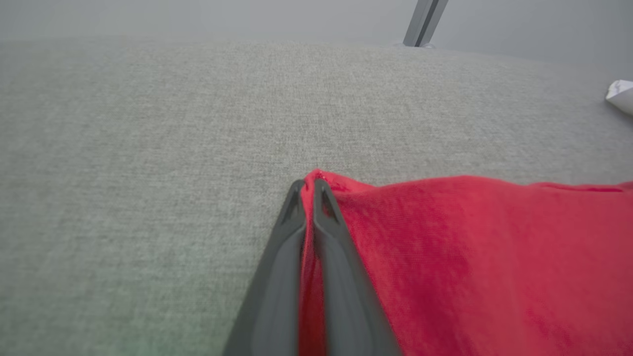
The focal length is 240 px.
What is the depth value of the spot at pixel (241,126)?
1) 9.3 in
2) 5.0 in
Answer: 2
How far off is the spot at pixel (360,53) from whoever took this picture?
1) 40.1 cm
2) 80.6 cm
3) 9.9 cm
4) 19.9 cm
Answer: 4
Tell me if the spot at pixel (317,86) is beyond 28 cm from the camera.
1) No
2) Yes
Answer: 1
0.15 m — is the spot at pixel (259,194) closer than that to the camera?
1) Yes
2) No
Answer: 1
